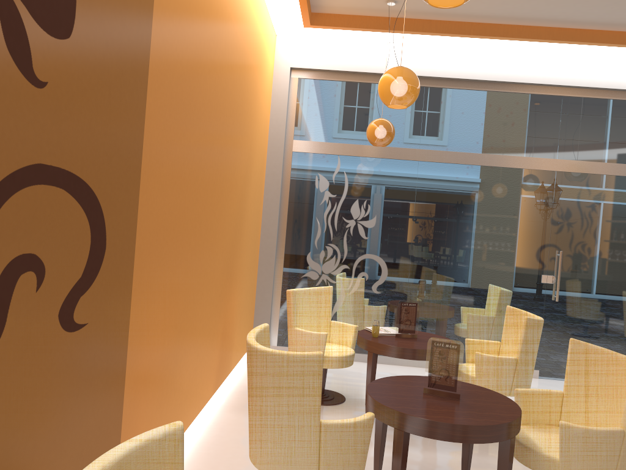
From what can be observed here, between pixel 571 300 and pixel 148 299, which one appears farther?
pixel 571 300

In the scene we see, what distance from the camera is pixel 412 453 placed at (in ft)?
13.1

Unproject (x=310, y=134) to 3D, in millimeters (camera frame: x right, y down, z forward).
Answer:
(-34, -1232, 6641)

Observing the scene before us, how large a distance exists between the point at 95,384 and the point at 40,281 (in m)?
0.68

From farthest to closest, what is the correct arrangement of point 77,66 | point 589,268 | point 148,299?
point 589,268 > point 148,299 > point 77,66

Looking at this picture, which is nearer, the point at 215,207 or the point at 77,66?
the point at 77,66

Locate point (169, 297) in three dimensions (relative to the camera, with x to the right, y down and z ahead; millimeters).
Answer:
(-843, 365, 3188)

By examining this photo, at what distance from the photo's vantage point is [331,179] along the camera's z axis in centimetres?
663

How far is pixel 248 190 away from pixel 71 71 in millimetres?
3655

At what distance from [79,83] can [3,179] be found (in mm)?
543

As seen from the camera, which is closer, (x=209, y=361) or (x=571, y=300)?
(x=209, y=361)

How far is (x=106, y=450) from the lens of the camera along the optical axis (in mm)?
2445

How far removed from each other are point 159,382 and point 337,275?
3.73 metres

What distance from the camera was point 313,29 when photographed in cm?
628

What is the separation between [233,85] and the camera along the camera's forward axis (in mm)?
4423

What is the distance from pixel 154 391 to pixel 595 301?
5.48 metres

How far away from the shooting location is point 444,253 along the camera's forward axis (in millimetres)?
6573

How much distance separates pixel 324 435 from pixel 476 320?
4.41 meters

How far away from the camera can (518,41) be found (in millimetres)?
6134

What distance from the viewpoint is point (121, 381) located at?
2.56m

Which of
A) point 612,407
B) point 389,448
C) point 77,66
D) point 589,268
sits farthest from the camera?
point 589,268

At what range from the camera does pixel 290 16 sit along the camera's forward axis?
19.5ft

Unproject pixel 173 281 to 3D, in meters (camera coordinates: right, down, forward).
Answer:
(-0.83, 0.28, 3.24)
